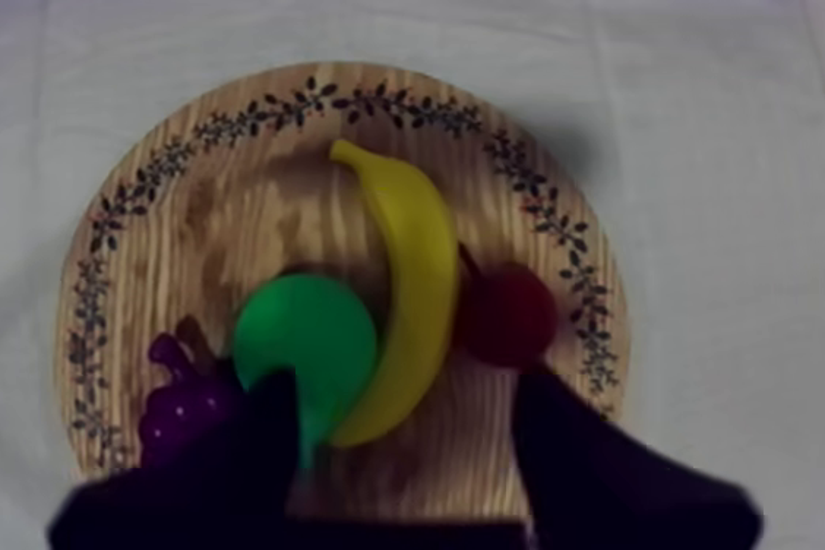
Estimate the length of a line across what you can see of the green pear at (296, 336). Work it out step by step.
Actual span ≈ 6.7 cm
Edge pixels: (260, 286), (349, 408)
Span in pixels = √((349 - 260)² + (408 - 286)²) = 151 px
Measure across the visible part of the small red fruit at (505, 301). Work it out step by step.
Actual span ≈ 4.8 cm
Edge pixels: (487, 362), (516, 265)
Span in pixels = √((516 - 487)² + (362 - 265)²) = 101 px
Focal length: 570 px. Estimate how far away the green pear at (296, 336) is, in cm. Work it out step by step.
Depth = focal length · actual span / span in pixels = 570 · 6.7 / 151 = 25.3 cm
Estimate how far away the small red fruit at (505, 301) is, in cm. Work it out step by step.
Depth = focal length · actual span / span in pixels = 570 · 4.8 / 101 = 27.1 cm
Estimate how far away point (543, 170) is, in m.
0.291
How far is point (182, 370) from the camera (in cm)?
24.0
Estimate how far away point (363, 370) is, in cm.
24.7
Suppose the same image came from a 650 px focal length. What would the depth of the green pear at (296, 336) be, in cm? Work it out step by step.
Depth = focal length · actual span / span in pixels = 650 · 6.7 / 151 = 28.8 cm
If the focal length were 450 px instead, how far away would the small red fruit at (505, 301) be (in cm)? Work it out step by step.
Depth = focal length · actual span / span in pixels = 450 · 4.8 / 101 = 21.4 cm
